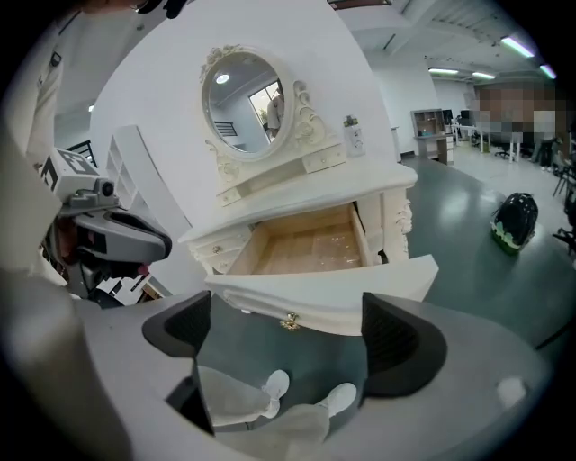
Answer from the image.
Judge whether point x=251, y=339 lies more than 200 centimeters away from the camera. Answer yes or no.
no

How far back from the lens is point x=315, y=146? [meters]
It's about 0.585 meters away.

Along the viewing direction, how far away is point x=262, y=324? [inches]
Maybe 33.4 inches.

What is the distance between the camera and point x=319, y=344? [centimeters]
61.7 centimeters, roughly.

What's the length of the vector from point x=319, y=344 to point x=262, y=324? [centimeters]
It's about 42.7 centimeters.

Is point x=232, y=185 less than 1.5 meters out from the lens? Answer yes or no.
yes

